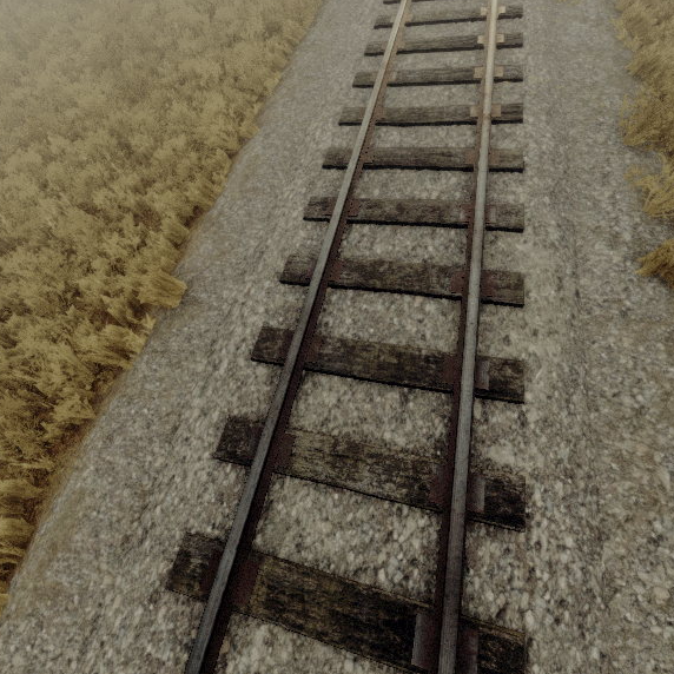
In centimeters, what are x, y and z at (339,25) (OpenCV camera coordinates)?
(4, -628, 772)

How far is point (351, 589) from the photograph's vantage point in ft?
8.66

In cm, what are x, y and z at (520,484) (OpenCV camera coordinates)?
(137, 111, 287)

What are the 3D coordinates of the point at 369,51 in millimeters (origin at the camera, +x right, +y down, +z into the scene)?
(542, -4884, 6569)

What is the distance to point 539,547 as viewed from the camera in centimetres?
270

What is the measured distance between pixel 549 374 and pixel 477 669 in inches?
88.1

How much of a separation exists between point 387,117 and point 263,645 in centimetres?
619

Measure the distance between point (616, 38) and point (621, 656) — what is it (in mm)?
8216

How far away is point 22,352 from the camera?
4901 millimetres

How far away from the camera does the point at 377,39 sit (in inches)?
270

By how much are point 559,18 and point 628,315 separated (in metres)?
6.10

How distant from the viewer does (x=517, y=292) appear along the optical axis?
373cm

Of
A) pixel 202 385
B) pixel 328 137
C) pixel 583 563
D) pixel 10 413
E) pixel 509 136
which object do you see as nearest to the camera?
pixel 583 563

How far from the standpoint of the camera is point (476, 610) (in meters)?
2.55

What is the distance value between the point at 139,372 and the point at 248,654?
2.81 m

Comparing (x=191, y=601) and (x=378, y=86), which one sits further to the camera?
(x=378, y=86)

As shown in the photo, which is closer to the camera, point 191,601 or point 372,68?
point 191,601

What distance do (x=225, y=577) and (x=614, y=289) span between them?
4329 millimetres

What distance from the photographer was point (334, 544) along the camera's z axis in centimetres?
284

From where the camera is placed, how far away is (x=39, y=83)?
28.1 feet

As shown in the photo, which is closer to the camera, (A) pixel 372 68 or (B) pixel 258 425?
(B) pixel 258 425

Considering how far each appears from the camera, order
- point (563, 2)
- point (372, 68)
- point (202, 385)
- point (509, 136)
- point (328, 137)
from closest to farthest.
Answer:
point (202, 385)
point (509, 136)
point (328, 137)
point (372, 68)
point (563, 2)

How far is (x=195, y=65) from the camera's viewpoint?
7.76 meters
